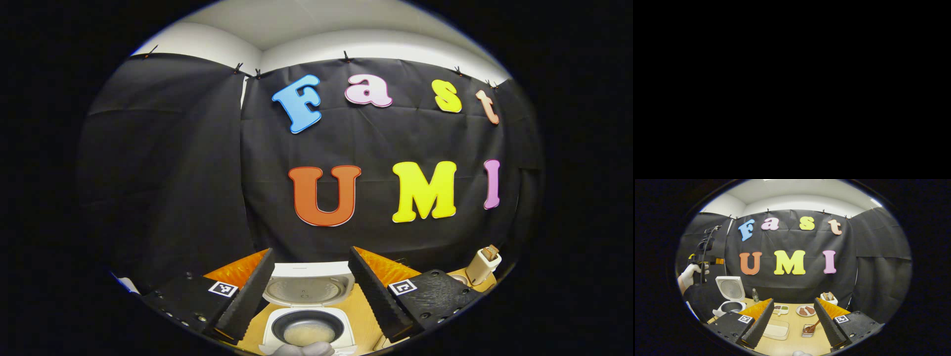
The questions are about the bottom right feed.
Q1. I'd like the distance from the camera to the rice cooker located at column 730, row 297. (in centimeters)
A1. 46.4 centimeters.

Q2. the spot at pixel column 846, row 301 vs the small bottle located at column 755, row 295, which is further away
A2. The spot at pixel column 846, row 301.

